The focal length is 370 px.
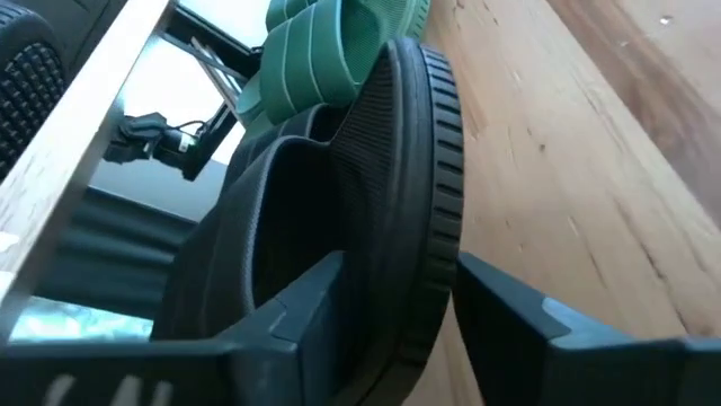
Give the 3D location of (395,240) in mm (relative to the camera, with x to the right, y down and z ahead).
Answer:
(6, 8, 81)

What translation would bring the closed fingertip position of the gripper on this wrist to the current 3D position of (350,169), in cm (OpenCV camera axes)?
(-1.6, -2.9, 0.7)

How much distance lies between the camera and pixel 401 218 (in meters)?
0.082

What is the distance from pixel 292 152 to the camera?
0.129 m

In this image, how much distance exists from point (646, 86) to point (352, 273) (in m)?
0.121

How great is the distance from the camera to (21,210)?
0.093 meters

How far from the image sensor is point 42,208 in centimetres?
9.5

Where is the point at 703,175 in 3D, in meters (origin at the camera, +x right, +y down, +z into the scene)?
(0.098, -0.008, 0.105)

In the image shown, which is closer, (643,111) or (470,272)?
(470,272)

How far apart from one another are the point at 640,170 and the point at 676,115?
0.020 metres

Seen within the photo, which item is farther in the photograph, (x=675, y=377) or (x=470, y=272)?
(x=470, y=272)

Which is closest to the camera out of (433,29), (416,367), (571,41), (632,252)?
(416,367)

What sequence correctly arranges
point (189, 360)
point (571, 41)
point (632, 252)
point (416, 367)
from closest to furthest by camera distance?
point (189, 360)
point (416, 367)
point (632, 252)
point (571, 41)

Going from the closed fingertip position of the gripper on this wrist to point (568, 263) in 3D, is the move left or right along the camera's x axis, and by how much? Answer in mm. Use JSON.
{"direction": "right", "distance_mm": 59}

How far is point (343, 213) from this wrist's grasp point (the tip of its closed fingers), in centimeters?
2.5

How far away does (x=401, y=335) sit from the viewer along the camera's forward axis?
0.079 meters

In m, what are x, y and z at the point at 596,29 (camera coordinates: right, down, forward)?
(0.095, -0.072, 0.149)

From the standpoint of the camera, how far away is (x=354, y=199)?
0.359ft

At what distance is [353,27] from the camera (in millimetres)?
250

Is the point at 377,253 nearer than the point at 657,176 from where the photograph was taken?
Yes

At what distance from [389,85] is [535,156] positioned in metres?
0.082

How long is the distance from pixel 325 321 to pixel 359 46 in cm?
21.7

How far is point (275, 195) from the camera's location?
0.423ft

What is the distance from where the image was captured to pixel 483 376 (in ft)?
0.275

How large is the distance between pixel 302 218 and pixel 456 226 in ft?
0.218

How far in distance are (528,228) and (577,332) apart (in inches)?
3.34

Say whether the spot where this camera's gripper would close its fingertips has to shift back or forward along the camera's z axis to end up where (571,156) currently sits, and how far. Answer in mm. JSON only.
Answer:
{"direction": "forward", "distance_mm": 28}
